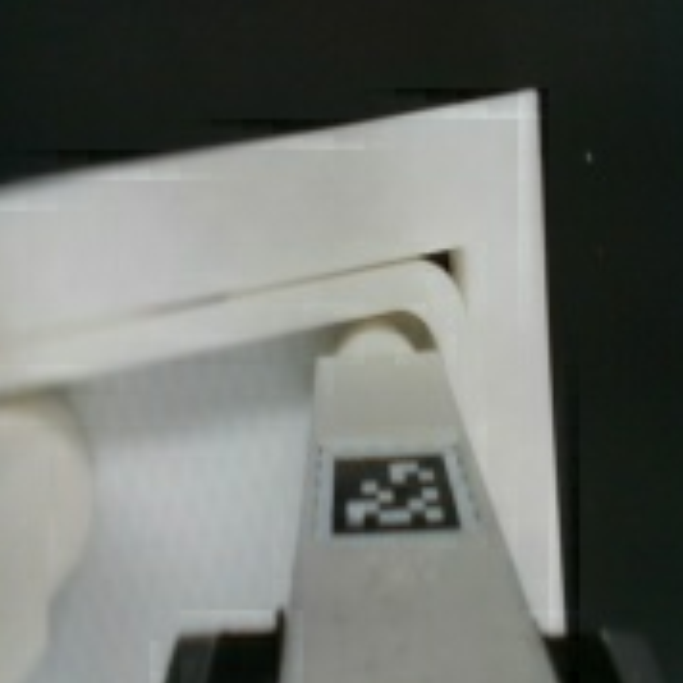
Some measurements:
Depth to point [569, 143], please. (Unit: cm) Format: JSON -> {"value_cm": 18.0}
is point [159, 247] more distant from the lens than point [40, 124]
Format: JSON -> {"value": false}
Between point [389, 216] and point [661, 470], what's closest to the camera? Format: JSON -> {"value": "point [389, 216]"}
